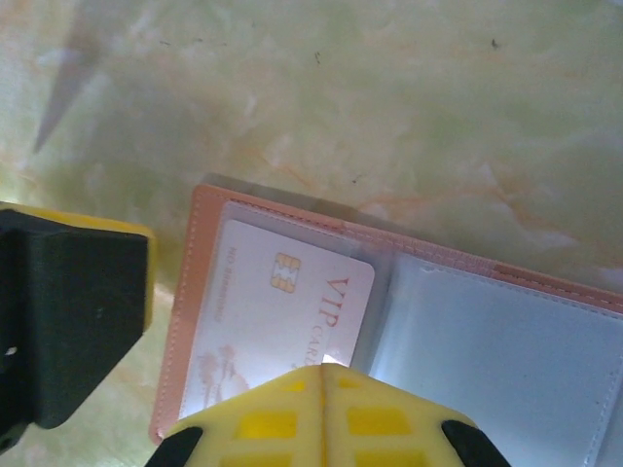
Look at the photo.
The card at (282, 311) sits thirteen centimetres from the camera.
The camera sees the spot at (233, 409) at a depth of seven centimetres.
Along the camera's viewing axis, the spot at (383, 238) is twelve centimetres out.
